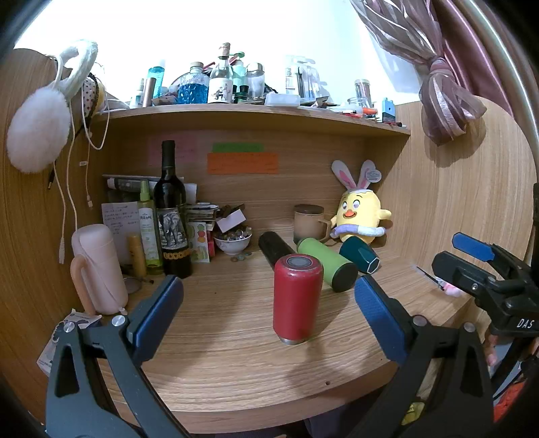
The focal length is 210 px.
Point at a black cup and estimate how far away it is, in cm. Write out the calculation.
Location: (275, 248)
Opposite edges: (263, 254), (283, 239)
Span in the image = √((283 - 263)² + (254 - 239)²) = 25 px
Real span ≈ 5.9 cm
Depth = focal length × real span / span in the image = 210 × 5.9 / 25 = 49.6 cm
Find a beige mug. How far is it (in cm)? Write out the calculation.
Location: (308, 224)
Opposite edges: (293, 224), (329, 224)
Span in the image = 329 - 293 = 36 px
Real span ≈ 10.6 cm
Depth = focal length × real span / span in the image = 210 × 10.6 / 36 = 61.8 cm
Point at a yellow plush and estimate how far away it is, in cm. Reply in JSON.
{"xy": [359, 216], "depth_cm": 55.9}
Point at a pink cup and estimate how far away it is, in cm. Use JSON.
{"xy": [99, 270], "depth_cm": 24.0}
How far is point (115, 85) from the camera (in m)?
0.420
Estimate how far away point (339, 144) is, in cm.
63.7
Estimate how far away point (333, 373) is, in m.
0.201
